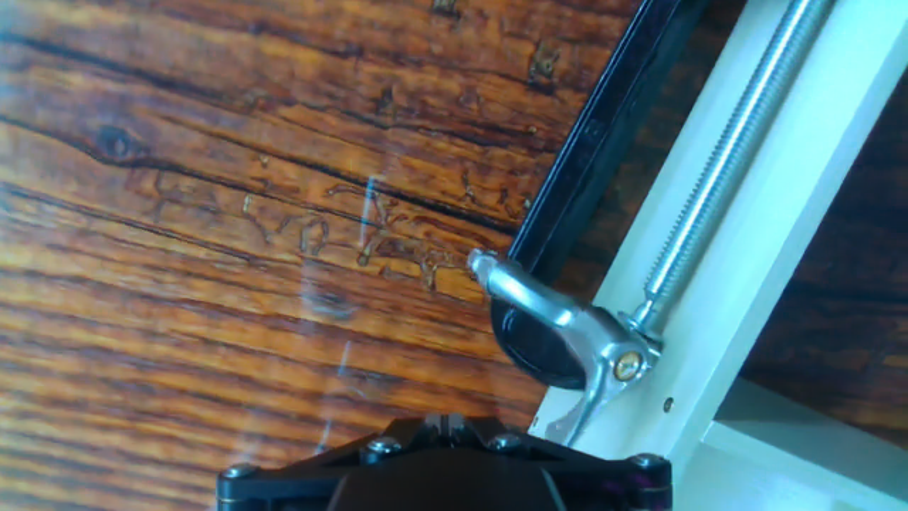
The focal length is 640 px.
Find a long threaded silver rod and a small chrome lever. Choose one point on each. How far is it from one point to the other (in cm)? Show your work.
Long threaded silver rod: at (761, 100), depth ≈ 32.4 cm
Small chrome lever: at (616, 355), depth ≈ 32.2 cm
Offset across the image ≈ 14.7 cm
Depth offset = 32.4 − 32.2 = 0.2 cm
Straight-line distance = √(offset across the image² + depth offset²) = √(14.7² + 0.2²) = 14.7 cm
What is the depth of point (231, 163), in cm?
43.0
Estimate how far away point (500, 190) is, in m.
0.446
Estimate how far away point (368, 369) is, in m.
0.476
